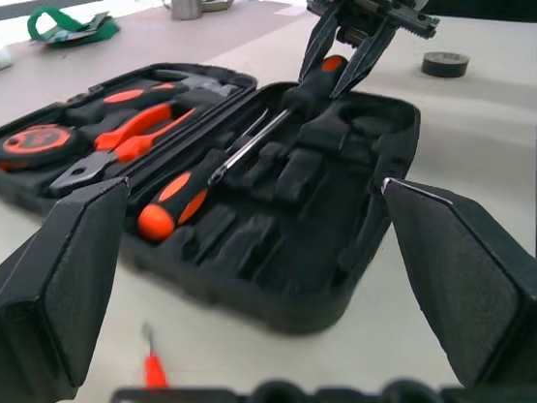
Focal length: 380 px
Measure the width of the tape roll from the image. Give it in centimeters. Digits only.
4.9
